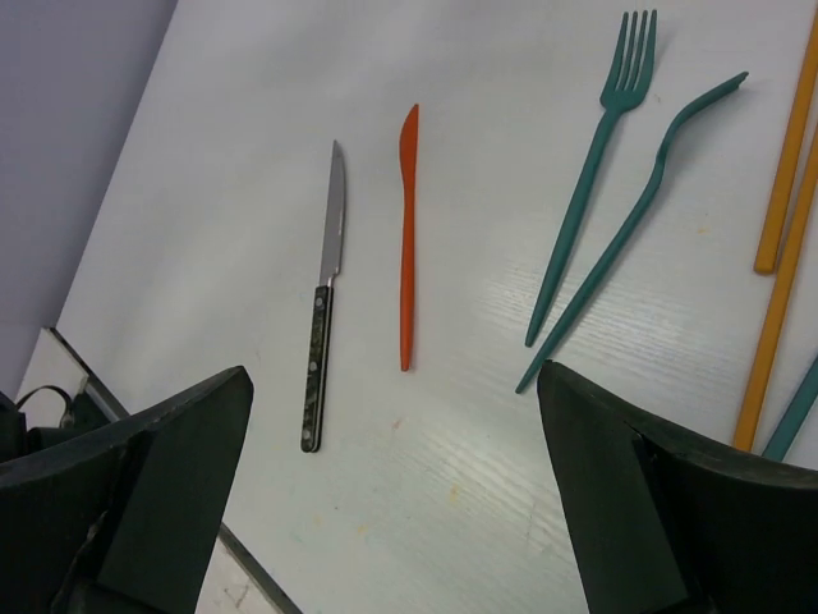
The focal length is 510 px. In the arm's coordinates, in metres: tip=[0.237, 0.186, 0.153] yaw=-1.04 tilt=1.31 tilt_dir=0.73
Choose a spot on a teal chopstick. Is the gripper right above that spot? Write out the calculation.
Teal chopstick: pixel (793, 417)
Going straight down, the gripper lands at: (560, 424)
Gap right in the image ~ 0.092 m
Gap up in the image ~ -0.007 m
Image right, in the arm's axes = (cos(yaw), sin(yaw)) = (cos(-1.04), sin(-1.04)) = (0.506, -0.862)
Image up, in the arm's axes = (-sin(yaw), cos(yaw)) = (0.862, 0.506)
Move = gap right * image right + gap up * image up = 0.092 * (0.506, -0.862) + (-0.007) * (0.862, 0.506) = (0.041, -0.083) m
Goal = tip + move = (0.237, 0.186) + (0.041, -0.083) = (0.278, 0.103) m
Distance to move = sqrt(0.041**2 + (-0.083)**2) = 0.093 m
Lined up (within 0.02 m)? 0.093 >= 0.02, so no
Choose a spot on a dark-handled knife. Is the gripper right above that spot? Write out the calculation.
Dark-handled knife: pixel (324, 294)
Going straight down, the gripper lands at: (560, 424)
Gap right in the image ~ -0.156 m
Gap up in the image ~ 0.104 m
Image right, in the arm's axes = (cos(yaw), sin(yaw)) = (cos(-1.04), sin(-1.04)) = (0.506, -0.862)
Image up, in the arm's axes = (-sin(yaw), cos(yaw)) = (0.862, 0.506)
Move = gap right * image right + gap up * image up = -0.156 * (0.506, -0.862) + 0.104 * (0.862, 0.506) = (0.011, 0.187) m
Goal = tip + move = (0.237, 0.186) + (0.011, 0.187) = (0.248, 0.373) m
Distance to move = sqrt(0.011**2 + 0.187**2) = 0.187 m
Lined up (within 0.02 m)? 0.187 >= 0.02, so no
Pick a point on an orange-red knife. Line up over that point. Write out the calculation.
Orange-red knife: pixel (408, 236)
Going straight down, the gripper lands at: (560, 424)
Gap right in the image ~ -0.083 m
Gap up in the image ~ 0.127 m
Image right, in the arm's axes = (cos(yaw), sin(yaw)) = (cos(-1.04), sin(-1.04)) = (0.506, -0.862)
Image up, in the arm's axes = (-sin(yaw), cos(yaw)) = (0.862, 0.506)
Move = gap right * image right + gap up * image up = -0.083 * (0.506, -0.862) + 0.127 * (0.862, 0.506) = (0.067, 0.136) m
Goal = tip + move = (0.237, 0.186) + (0.067, 0.136) = (0.304, 0.322) m
Distance to move = sqrt(0.067**2 + 0.136**2) = 0.152 m
Lined up to begin with (within 0.02 m)? 0.152 >= 0.02, so no
